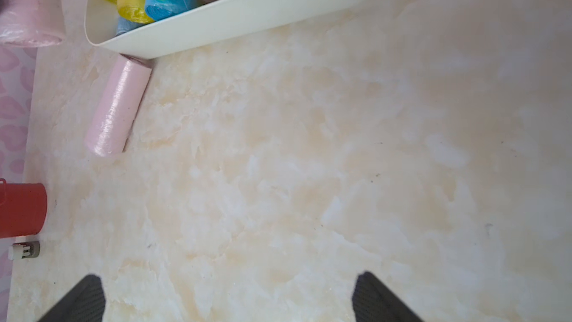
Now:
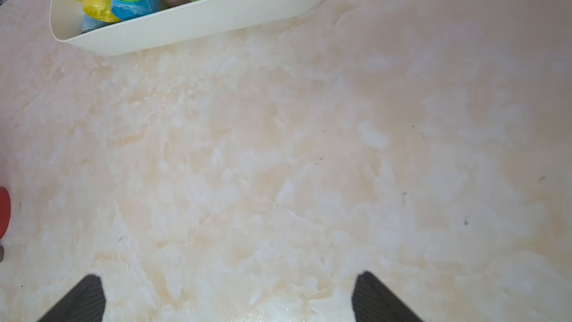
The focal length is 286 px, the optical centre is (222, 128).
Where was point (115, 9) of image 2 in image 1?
[149, 8]
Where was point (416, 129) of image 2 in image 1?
[506, 146]
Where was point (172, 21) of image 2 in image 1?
[208, 18]
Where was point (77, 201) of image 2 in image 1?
[107, 202]
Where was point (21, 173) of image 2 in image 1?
[57, 171]
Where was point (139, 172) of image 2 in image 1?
[170, 178]
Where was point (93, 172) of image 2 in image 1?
[124, 174]
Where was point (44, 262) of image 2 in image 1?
[76, 262]
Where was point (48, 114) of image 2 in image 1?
[83, 114]
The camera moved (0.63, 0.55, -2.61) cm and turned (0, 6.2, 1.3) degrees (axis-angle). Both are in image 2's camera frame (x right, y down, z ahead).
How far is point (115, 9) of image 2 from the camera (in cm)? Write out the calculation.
Match in image 1: (149, 8)
Lens distortion: small, but non-square pixels can throw off triangulation
Depth by eye ≈ 29.7 cm
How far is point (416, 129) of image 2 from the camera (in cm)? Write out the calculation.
Match in image 1: (506, 146)
Lens distortion: small
Corrected for the turn = (506, 146) rotated by (0, -6.2, -1.3) degrees = (451, 139)
Disparity in x = 451 − 416 = 35 px
Pixels from centre = 451 − 222 = 229 px
Depth = (focal length × move right − pixels from centre × move ahead) / disparity = (286 × 0.63 − 229 × (-2.61)) / 35 = (180.18 − (-597.69)) / 35 = 777.87 / 35 = 22.2 cm
